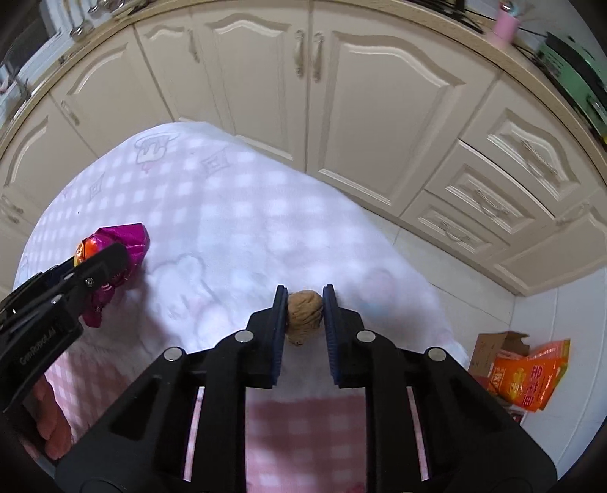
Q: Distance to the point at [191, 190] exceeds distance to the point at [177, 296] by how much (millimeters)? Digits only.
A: 29
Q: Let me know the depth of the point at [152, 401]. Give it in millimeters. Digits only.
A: 47
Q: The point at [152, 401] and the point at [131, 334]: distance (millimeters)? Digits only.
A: 107
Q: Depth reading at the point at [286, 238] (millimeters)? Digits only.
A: 149
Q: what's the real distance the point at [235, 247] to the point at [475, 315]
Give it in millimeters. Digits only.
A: 1100
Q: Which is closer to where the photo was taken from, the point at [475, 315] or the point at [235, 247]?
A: point at [235, 247]
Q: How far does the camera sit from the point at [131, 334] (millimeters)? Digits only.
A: 120
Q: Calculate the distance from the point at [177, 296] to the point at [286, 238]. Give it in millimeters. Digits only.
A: 83
